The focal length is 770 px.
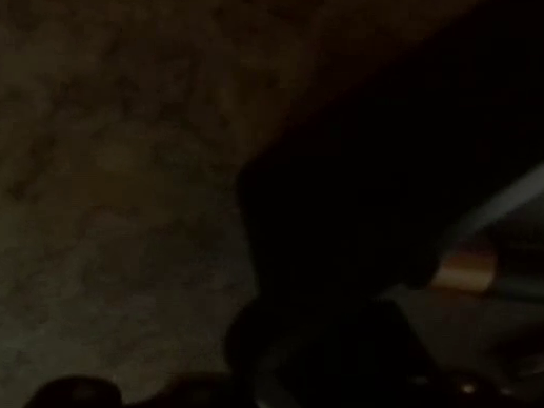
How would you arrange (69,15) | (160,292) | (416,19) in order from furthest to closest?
(160,292) > (416,19) > (69,15)

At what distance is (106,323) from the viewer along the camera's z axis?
0.17 meters

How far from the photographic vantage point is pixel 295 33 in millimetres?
137

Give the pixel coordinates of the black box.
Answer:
[463, 100]

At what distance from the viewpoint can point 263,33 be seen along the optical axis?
135 millimetres

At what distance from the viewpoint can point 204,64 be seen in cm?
13.4

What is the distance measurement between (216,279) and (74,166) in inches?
1.73

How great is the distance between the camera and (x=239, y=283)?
0.558 feet

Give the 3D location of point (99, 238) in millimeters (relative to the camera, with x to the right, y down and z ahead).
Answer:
(-34, 7, 150)

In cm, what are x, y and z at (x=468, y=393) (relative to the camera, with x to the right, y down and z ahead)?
(3.5, 3.4, 13.9)

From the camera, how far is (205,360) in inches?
7.19

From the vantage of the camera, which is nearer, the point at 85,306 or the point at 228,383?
the point at 228,383

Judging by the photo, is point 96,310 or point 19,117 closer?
point 19,117

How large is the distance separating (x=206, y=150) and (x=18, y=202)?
0.04 m

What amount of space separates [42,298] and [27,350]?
0.02 metres

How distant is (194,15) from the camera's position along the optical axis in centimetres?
12.8

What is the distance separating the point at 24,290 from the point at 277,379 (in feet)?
0.18

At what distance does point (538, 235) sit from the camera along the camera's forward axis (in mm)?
200
